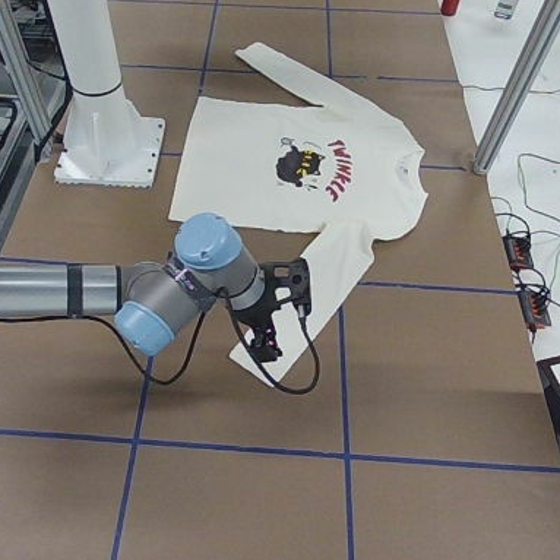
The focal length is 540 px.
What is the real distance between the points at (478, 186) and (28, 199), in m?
1.165
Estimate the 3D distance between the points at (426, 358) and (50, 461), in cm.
77.2
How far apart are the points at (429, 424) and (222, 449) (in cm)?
40.1
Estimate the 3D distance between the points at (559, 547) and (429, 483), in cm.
22.6
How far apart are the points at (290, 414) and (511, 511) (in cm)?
42.0
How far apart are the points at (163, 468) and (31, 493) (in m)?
0.237
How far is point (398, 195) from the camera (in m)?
1.394
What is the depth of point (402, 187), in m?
1.408
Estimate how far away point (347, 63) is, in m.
1.743
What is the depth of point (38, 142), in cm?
143.3
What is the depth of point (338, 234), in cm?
131.0
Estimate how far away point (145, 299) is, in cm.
67.1
